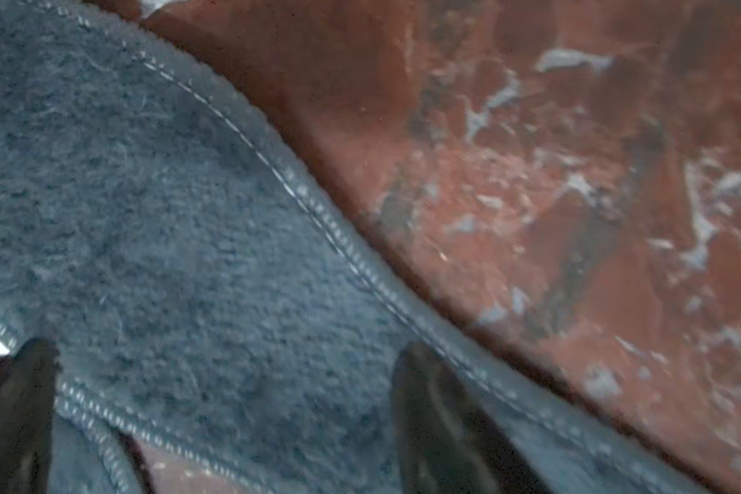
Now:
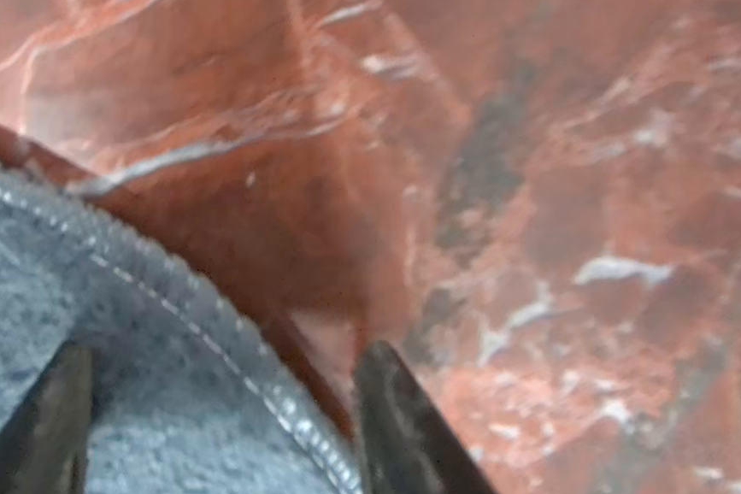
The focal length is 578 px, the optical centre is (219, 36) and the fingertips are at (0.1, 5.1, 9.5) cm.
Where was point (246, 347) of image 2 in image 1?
[256, 126]
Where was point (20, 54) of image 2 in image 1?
out of view
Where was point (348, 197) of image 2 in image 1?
[361, 1]
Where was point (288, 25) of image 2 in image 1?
out of view
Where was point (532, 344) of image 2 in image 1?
[507, 124]
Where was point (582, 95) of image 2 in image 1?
out of view
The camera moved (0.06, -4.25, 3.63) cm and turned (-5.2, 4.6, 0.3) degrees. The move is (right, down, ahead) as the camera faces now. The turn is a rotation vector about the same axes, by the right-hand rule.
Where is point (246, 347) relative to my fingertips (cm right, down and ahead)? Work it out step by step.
Same point in image 1: (256, 126)
Lens distortion: small
With the camera's turn undone = (256, 126) rotated by (5.2, -4.6, -0.3) degrees = (210, 73)
Disparity in y = 73 - 347 = -274 px
Pixels from centre = 73 - 36 = 37 px
Depth = (focal length · move down - pixels from centre · move ahead) / disparity = (578 · (-4.25) - 37 · 3.63) / (-274) = (-2456.5 - 134.31) / (-274) = -2590.81 / (-274) = 9.5 cm
Right of the camera ≈ 0.4 cm
Down from the camera ≈ 4.8 cm
Offset = (right, down, depth) - fingertips = (0.4, 4.8, 9.5) - (0.1, 5.1, 9.5) = (0.3, -0.3, 0.0) cm
Is that point where the fingertips would close? yes
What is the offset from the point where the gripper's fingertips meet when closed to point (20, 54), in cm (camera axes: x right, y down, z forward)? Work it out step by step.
Same point in image 1: out of view, so can't triangulate
Estimated depth ≈ 8.6 cm
Right of the camera = (x - centre x) · depth / focal length = (20 - 219) · 8.6 / 578 = -3.0 cm
Down from the camera = (y - centre y) · depth / focal length = (54 - 36) · 8.6 / 578 = 0.3 cm
Offset = (right, down, depth) - fingertips = (-3.0, 0.3, 8.6) - (0.1, 5.1, 9.5) = (-3.1, -4.8, -0.9) cm
Is that point where the fingertips would close? no
